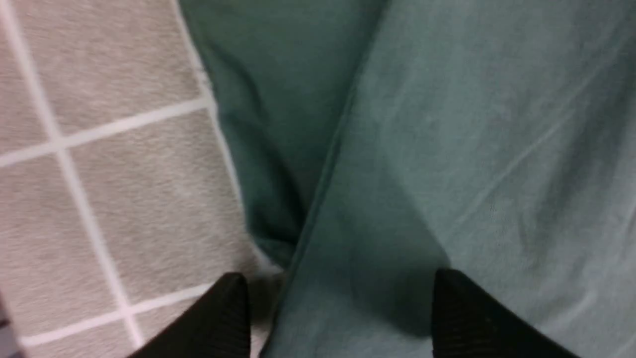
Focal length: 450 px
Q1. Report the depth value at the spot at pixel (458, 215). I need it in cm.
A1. 12.5 centimetres, roughly.

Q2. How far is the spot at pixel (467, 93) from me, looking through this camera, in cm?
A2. About 12.0 centimetres from the camera.

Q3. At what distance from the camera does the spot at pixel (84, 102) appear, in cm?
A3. Looks like 12.3 centimetres.

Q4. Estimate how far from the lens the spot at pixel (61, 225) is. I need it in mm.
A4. 130 millimetres or so.

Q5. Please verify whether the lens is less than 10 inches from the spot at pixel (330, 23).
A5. yes

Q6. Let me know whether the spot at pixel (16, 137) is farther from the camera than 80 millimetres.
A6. yes

